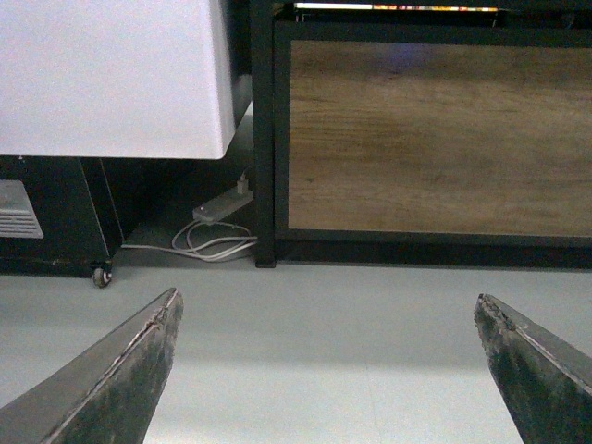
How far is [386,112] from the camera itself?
71.9 cm

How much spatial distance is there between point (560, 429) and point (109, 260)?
95.0cm

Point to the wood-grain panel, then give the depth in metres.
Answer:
(435, 139), 0.751 metres

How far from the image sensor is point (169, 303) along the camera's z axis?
9.1 centimetres

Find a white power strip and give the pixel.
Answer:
[222,206]

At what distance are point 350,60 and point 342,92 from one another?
58 mm

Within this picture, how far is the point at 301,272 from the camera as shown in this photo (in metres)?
0.878

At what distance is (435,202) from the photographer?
812 mm

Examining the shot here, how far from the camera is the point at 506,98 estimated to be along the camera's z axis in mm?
701

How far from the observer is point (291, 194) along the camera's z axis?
2.704ft

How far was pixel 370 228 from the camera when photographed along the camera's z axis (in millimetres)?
854

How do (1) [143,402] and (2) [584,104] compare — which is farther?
(2) [584,104]

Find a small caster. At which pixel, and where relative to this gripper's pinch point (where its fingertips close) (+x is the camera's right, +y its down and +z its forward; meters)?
[100, 276], offset (-0.464, 0.095, 0.754)

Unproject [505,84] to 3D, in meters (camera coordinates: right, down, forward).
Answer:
(0.392, -0.265, 0.683)

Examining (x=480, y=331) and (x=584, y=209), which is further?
(x=584, y=209)

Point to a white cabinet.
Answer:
(111, 74)

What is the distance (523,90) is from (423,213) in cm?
30.1

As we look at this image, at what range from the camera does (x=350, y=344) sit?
29.48 inches

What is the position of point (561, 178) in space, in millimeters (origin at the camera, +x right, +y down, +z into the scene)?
(570, -104, 785)

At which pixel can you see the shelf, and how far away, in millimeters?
(264, 139), 732 millimeters
